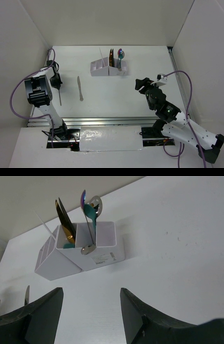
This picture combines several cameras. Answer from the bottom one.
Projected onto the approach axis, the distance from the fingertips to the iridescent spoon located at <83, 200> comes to 0.339 m.
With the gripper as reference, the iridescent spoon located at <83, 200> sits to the left.
